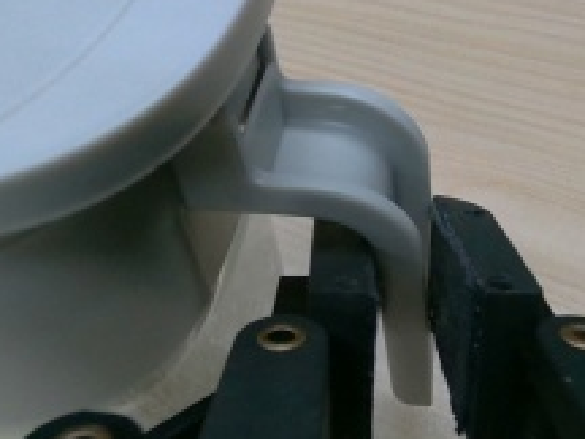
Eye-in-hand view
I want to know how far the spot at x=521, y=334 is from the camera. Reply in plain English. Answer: Looking through the camera, the spot at x=521, y=334 is about 74 mm away.
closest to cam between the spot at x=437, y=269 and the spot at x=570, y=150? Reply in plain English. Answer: Between the spot at x=437, y=269 and the spot at x=570, y=150, the one more in the foreground is the spot at x=437, y=269.
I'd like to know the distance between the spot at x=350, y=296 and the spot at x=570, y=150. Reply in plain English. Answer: Measured in 3D, the distance from the spot at x=350, y=296 to the spot at x=570, y=150 is 155 mm.
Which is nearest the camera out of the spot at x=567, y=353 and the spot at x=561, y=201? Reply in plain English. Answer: Weighing the spot at x=567, y=353 against the spot at x=561, y=201 for camera distance, the nearer is the spot at x=567, y=353.
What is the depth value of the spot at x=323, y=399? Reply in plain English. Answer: The distance between the camera and the spot at x=323, y=399 comes out to 61 mm.
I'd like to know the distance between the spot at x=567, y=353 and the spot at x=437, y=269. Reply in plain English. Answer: The segment joining the spot at x=567, y=353 and the spot at x=437, y=269 has a length of 30 mm.
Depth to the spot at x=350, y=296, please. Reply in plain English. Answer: The distance between the camera and the spot at x=350, y=296 comes out to 75 mm.
